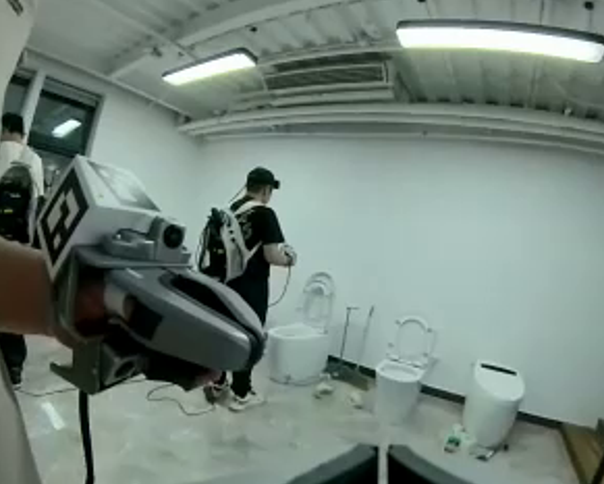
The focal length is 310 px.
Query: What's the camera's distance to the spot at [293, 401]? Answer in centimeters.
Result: 226.6 cm
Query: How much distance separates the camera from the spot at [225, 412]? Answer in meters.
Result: 1.997 m
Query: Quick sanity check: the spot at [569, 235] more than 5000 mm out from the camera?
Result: No
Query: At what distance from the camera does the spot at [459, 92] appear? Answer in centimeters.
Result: 263.0 cm
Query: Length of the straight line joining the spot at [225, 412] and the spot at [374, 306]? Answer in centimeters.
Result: 170.3 cm
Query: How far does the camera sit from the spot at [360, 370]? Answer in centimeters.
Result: 295.8 cm
